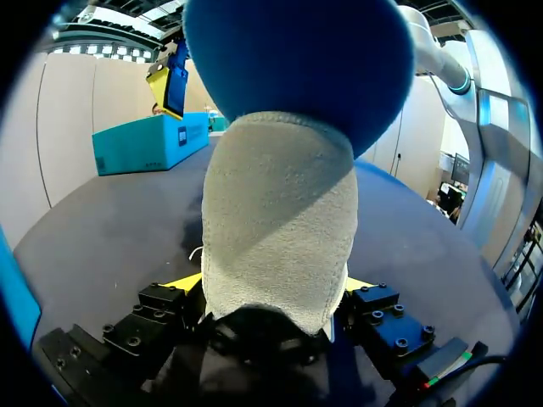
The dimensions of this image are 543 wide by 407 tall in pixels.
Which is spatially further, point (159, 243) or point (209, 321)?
point (159, 243)

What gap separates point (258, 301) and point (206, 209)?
3.9cm

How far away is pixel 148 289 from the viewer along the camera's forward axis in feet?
0.208

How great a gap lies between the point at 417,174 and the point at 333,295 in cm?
284.6

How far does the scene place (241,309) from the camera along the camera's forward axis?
0.204ft

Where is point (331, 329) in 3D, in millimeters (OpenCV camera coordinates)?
(27, 54, 63)

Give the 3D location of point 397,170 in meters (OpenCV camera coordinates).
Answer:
(1.739, -0.503, 1.959)

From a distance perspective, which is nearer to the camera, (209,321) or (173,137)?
(209,321)

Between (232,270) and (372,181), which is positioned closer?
(232,270)

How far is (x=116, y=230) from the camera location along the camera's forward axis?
0.174 metres

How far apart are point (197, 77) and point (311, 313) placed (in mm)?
2921

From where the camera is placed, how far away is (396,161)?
1.900 meters

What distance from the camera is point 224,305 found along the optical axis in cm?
6.5

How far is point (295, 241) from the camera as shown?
5.7 cm

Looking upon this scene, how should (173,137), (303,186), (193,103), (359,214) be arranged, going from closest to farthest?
(303,186)
(359,214)
(173,137)
(193,103)

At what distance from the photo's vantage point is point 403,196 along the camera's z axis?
12.93 inches

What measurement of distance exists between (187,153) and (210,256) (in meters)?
0.524

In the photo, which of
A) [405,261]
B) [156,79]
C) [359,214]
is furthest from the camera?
[359,214]

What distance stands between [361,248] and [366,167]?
0.442 meters

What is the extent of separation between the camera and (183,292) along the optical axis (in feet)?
0.228

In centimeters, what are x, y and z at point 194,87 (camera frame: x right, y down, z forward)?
(-110.4, -176.4, 203.4)

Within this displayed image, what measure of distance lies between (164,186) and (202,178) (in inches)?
3.17

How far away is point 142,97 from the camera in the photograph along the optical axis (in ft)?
5.380
